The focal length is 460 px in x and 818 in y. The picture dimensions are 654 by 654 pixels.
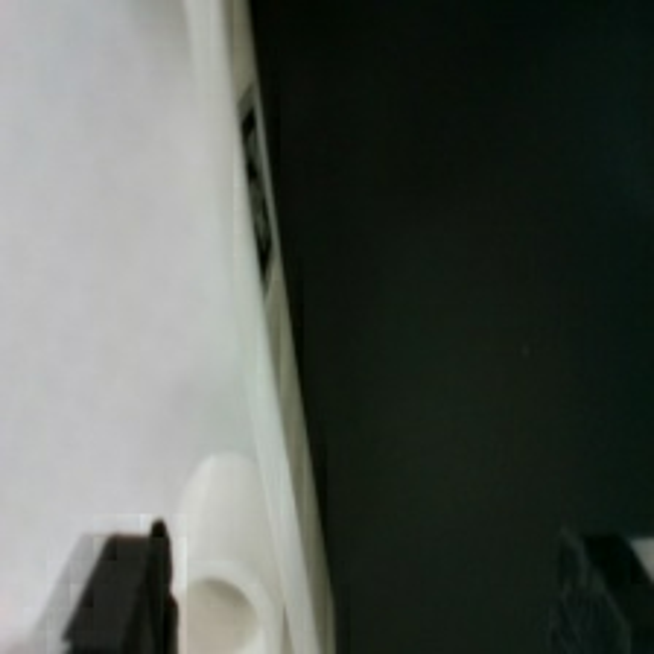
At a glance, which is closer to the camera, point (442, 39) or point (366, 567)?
point (442, 39)

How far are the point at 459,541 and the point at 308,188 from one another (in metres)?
0.080

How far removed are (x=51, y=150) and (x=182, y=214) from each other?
3.3 cm

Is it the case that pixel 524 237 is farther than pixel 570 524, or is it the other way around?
pixel 570 524

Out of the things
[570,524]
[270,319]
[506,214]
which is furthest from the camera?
[570,524]

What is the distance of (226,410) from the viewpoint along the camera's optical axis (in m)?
0.134

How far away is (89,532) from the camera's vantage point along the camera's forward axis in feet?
0.464

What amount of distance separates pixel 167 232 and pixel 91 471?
0.050m

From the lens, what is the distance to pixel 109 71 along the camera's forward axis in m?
0.113

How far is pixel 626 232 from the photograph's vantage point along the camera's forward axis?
127mm

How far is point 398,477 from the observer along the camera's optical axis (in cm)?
14.1

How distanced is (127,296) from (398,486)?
84mm

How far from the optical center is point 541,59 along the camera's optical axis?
0.385 ft

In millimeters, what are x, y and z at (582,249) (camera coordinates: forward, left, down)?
(128, -69, -11)

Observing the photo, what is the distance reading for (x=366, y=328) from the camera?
0.131 metres

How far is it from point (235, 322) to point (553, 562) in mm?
110

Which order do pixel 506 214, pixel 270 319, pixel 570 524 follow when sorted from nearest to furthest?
pixel 270 319 → pixel 506 214 → pixel 570 524

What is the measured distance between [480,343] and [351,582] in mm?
59

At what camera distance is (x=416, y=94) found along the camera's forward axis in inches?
4.64

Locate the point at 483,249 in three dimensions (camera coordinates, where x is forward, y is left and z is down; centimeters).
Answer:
(12.7, -4.2, -1.1)

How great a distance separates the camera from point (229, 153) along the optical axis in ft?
0.297

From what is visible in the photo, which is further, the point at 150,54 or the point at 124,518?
the point at 124,518

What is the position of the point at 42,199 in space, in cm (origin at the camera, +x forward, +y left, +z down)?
(11.9, 7.4, -1.8)
